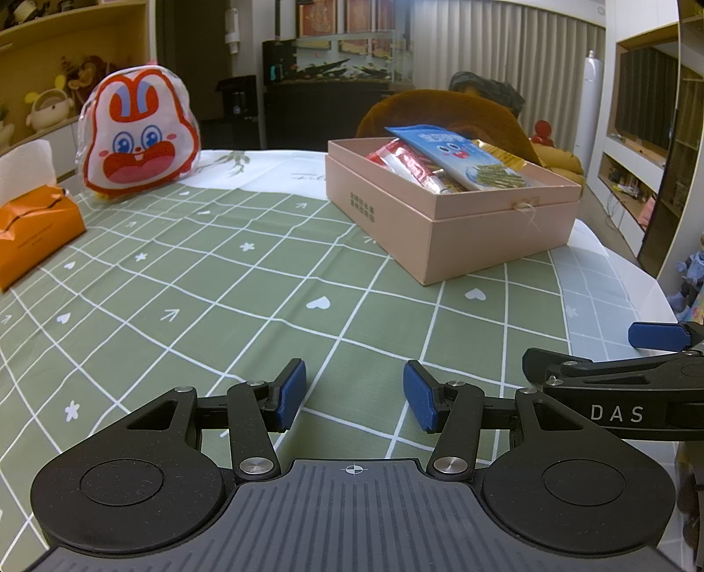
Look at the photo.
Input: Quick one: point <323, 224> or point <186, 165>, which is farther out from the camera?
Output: point <186, 165>
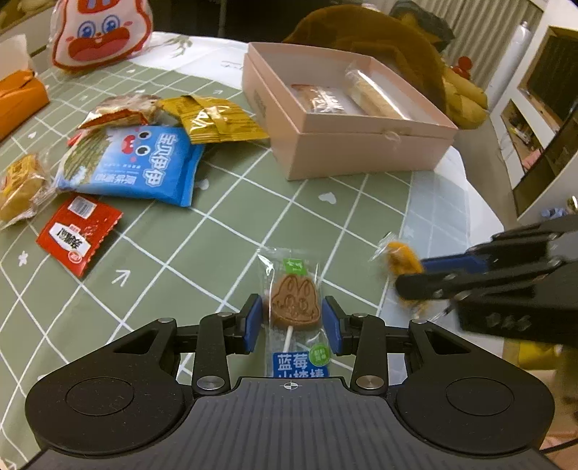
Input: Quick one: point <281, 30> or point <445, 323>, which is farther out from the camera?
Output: point <281, 30>
